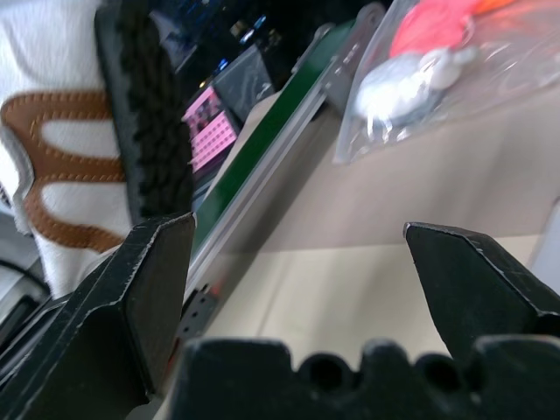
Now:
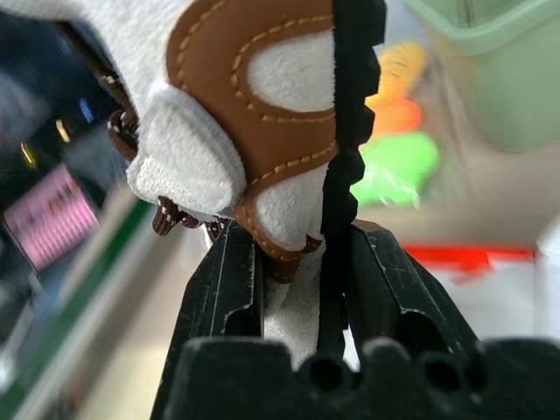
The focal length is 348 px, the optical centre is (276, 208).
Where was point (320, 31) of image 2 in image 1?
moved
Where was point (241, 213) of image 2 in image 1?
moved
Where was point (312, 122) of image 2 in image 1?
moved
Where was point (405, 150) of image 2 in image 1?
out of view
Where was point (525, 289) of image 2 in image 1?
out of view
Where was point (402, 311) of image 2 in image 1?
on the gripper
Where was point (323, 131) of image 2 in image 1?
moved
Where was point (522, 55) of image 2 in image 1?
out of view
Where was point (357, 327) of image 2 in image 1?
on the gripper
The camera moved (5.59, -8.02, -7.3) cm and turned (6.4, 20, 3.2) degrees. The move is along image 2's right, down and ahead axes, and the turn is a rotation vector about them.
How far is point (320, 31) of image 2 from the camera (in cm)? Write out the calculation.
In image 1: it moved, so can't triangulate
Depth ≈ 6.2 cm
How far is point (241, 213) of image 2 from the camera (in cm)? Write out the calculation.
In image 1: it moved, so can't triangulate
Depth ≈ 6.4 cm
